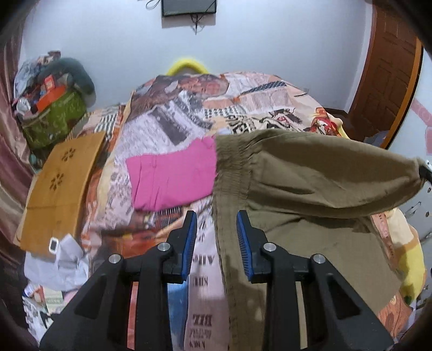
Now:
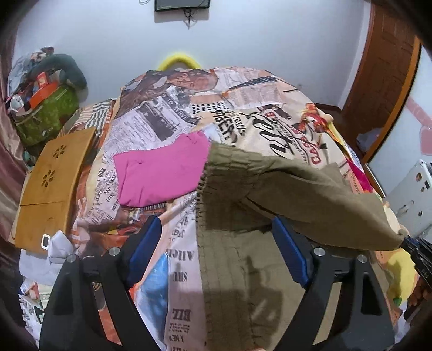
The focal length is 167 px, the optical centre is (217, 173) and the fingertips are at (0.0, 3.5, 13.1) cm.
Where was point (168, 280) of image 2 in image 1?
[188, 286]
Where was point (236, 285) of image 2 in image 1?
[260, 287]
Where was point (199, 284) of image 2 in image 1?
[220, 287]
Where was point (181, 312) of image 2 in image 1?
[201, 317]
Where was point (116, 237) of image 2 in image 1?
[131, 242]
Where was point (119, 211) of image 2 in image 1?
[133, 215]
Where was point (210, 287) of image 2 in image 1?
[234, 291]
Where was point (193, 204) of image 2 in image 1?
[210, 208]
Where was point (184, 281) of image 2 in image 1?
[204, 286]
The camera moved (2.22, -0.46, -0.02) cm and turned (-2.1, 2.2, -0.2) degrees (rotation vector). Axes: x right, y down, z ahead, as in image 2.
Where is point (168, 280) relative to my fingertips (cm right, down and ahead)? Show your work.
In image 1: (188, 286)
Lens distortion: too large to triangulate
Estimated depth ≈ 20.0 cm
Right of the camera ≈ -7.1 cm
Down from the camera ≈ 15.7 cm
From the fingertips = (right, down, depth) − fingertips = (-7.1, 15.7, 20.0) − (0.0, 3.5, 13.1) = (-7.1, 12.2, 6.9) cm
Between the fingers? no
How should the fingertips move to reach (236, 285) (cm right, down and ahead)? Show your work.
In image 1: (260, 287)
Lens distortion: too large to triangulate
Estimated depth ≈ 16.0 cm
Right of the camera ≈ 2.2 cm
Down from the camera ≈ 12.9 cm
From the fingertips = (right, down, depth) − fingertips = (2.2, 12.9, 16.0) − (0.0, 3.5, 13.1) = (2.2, 9.4, 2.9) cm
Between the fingers? no
